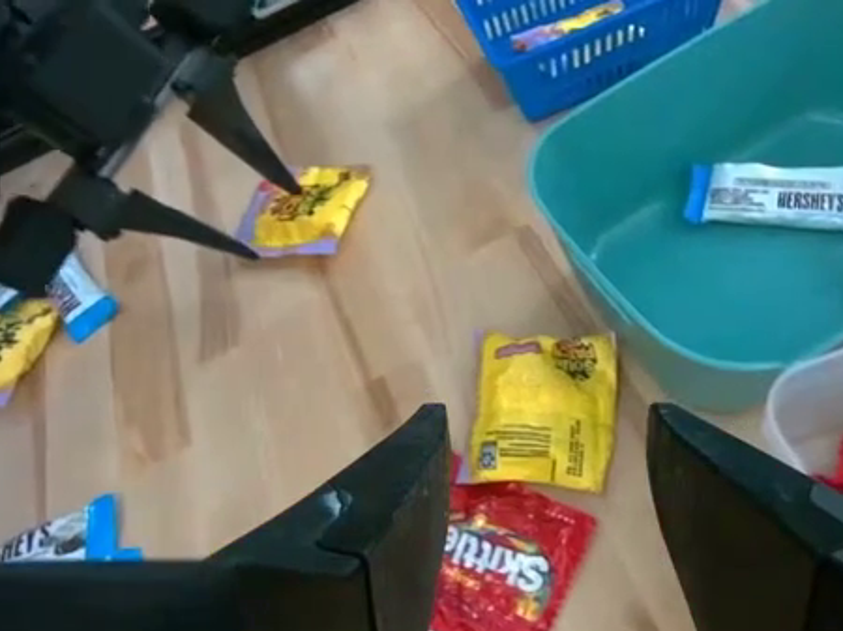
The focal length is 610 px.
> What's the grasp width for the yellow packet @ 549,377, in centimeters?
6.3 cm
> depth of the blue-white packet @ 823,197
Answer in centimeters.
29.4 cm
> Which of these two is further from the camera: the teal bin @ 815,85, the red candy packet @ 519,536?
the teal bin
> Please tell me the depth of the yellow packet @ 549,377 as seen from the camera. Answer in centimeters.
28.0 cm
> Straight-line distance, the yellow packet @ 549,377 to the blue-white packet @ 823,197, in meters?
0.160 m
